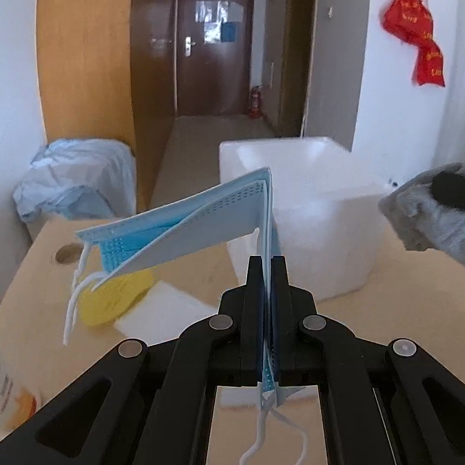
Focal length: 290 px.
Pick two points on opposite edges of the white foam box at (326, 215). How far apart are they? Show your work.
True size ≈ 23.2 cm
Edges: (275, 139), (368, 276)
Size in the image = √((368 − 275)² + (276 − 139)²) = 166 px
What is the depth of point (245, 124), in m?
3.595
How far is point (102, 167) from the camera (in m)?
1.203
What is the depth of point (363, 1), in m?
1.323
